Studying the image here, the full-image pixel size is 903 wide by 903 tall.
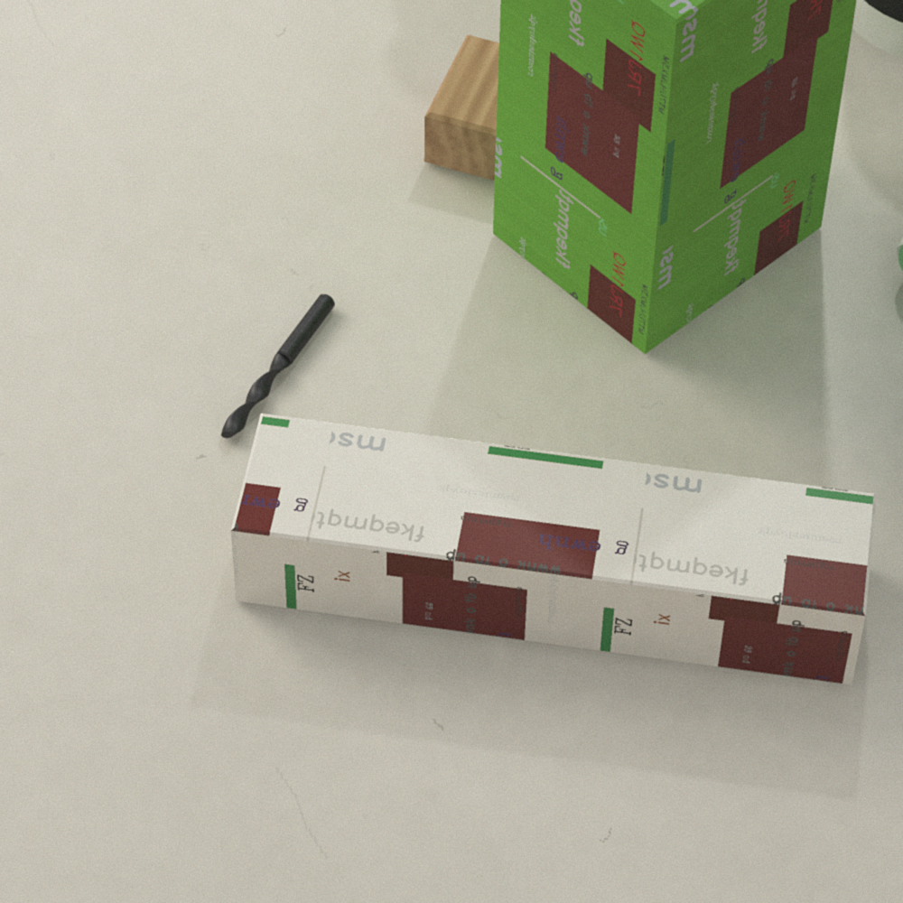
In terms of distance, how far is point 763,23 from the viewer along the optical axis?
2.765 feet

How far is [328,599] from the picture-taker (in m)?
0.847

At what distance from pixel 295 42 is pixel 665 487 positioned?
9.40 inches

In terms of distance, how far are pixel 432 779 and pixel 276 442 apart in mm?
104

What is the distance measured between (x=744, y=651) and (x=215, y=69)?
11.11 inches

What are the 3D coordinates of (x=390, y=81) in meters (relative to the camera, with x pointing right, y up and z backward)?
(-0.020, 0.119, -0.986)

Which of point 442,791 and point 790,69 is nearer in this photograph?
point 442,791

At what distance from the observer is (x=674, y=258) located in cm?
89.0

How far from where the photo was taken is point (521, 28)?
86.8 cm

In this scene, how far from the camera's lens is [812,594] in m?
0.818

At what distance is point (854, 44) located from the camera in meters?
1.000

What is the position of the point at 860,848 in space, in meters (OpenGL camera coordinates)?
(0.108, -0.105, -0.808)

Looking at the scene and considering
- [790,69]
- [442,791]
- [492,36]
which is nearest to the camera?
[442,791]

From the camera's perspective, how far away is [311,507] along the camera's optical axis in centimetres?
83.4

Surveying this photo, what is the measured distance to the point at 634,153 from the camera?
85.9cm

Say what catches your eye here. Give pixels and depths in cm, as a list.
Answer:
- box (554, 548): 82.6 cm

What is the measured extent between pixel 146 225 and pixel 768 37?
21.1cm

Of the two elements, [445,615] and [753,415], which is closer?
[445,615]
